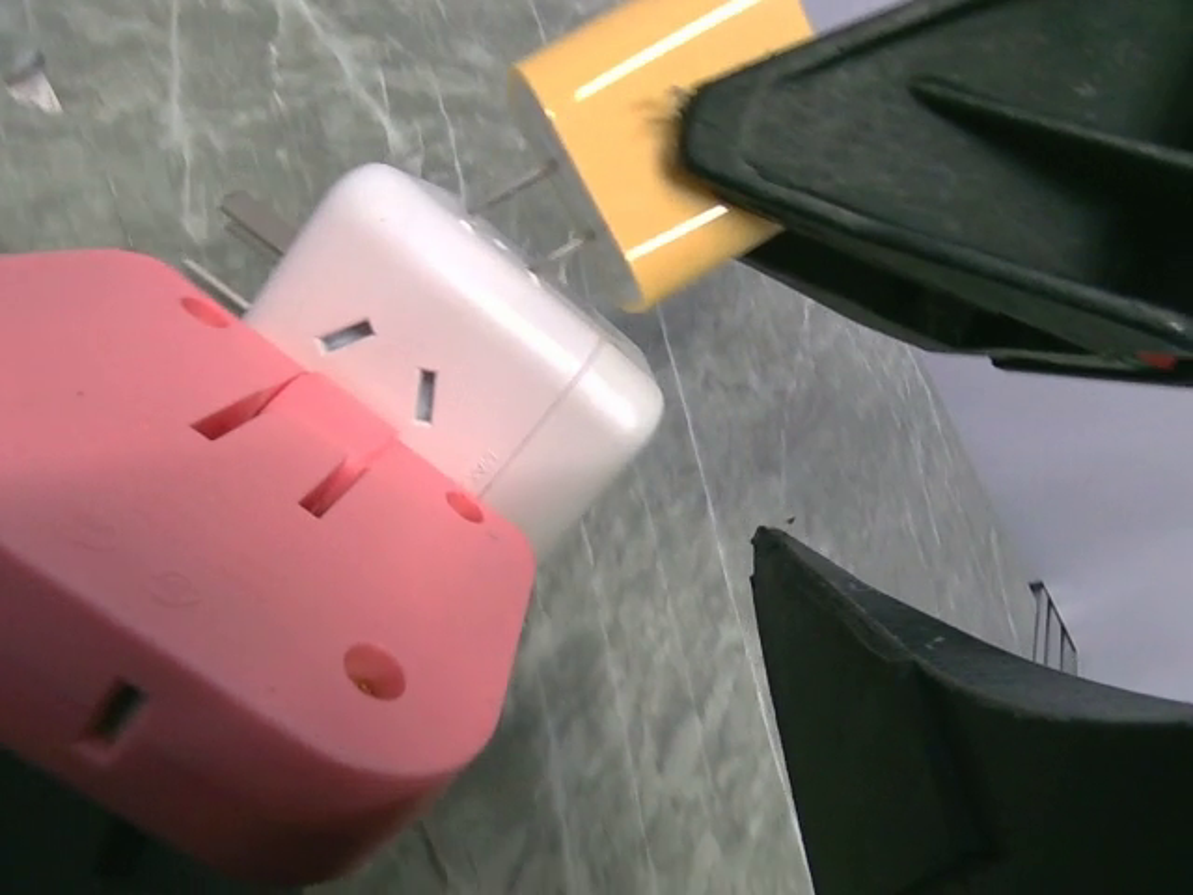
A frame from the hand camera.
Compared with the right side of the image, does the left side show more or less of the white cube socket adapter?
more
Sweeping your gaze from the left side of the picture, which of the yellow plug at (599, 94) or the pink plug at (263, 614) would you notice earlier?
the pink plug
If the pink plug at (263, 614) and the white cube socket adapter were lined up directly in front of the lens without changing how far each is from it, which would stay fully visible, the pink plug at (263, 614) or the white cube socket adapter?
the pink plug
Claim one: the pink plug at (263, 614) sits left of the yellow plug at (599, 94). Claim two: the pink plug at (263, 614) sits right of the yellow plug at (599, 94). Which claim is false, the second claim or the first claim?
the second claim
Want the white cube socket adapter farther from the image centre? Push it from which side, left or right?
right
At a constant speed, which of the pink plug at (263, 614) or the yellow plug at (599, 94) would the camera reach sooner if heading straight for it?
the pink plug
